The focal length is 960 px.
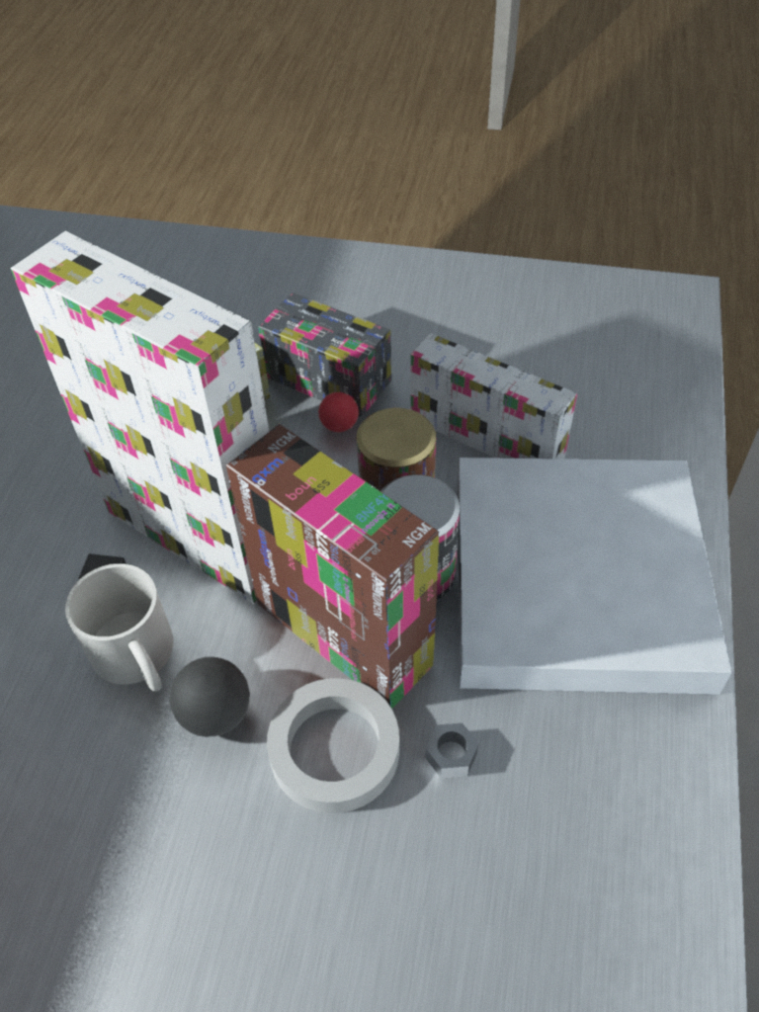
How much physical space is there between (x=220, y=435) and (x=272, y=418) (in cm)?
33.0

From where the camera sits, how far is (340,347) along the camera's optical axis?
1.007 metres

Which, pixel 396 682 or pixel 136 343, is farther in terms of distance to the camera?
pixel 396 682

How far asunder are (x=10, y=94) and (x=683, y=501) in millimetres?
2926

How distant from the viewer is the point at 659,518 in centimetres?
90.3

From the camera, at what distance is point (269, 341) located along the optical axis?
1.039 m

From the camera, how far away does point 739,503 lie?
143.4cm

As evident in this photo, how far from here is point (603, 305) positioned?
1.156 m

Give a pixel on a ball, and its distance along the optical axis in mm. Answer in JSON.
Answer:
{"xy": [338, 412], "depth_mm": 1005}

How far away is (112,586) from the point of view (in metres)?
0.859

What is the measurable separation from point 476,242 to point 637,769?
6.454 feet

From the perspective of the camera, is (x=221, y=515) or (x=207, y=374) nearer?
(x=207, y=374)

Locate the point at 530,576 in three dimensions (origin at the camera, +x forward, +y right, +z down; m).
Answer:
(0.866, 0.137, 0.064)

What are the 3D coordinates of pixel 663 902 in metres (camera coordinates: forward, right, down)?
(0.727, 0.216, 0.302)

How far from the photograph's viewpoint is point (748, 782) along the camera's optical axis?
3.887 ft

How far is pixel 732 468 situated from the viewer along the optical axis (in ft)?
6.656

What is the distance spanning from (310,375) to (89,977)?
0.612m

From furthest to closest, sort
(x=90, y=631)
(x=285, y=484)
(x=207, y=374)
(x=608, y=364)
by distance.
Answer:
(x=608, y=364)
(x=90, y=631)
(x=285, y=484)
(x=207, y=374)
